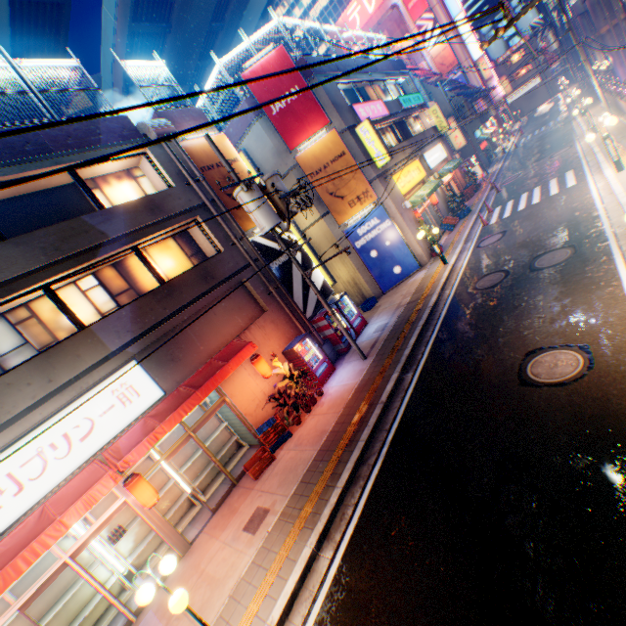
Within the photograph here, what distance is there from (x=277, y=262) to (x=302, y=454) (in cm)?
811

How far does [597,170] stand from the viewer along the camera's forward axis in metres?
15.1

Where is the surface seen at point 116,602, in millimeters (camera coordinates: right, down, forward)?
(-4861, 7164, 7758)

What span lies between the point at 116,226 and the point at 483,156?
41.0 metres

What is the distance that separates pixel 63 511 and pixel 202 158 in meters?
12.5

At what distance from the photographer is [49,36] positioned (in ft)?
69.2

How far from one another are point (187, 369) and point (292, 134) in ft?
43.0

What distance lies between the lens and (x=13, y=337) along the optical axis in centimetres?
864

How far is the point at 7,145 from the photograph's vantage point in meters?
9.02

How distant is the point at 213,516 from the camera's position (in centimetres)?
967

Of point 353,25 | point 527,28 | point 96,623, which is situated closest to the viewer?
point 96,623

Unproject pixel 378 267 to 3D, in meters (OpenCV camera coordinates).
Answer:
(3.75, -2.62, 18.06)

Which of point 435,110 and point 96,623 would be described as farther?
point 435,110

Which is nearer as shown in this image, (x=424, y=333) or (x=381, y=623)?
(x=381, y=623)

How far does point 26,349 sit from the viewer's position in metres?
8.76

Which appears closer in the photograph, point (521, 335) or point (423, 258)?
point (521, 335)

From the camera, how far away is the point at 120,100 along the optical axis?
28.0m

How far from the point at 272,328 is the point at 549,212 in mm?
13622

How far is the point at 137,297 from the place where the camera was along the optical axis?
434 inches

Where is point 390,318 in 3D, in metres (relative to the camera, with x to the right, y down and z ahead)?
(3.65, 0.25, 14.68)

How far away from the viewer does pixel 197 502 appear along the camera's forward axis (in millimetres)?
10742

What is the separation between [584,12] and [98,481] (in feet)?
195

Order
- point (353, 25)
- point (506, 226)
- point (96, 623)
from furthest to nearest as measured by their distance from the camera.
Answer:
point (353, 25)
point (506, 226)
point (96, 623)
